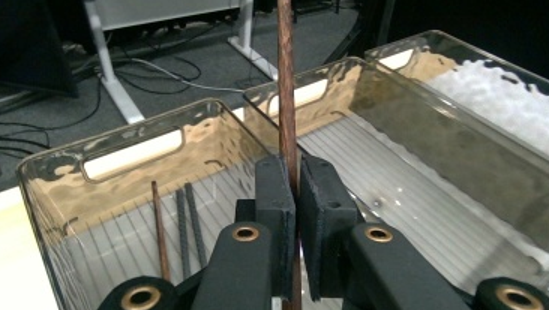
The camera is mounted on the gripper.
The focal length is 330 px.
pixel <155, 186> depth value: 11.4 in
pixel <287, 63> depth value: 5.5 in
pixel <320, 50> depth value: 75.8 in
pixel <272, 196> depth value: 3.3 in
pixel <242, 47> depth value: 70.0 in
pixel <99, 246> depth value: 9.8 in
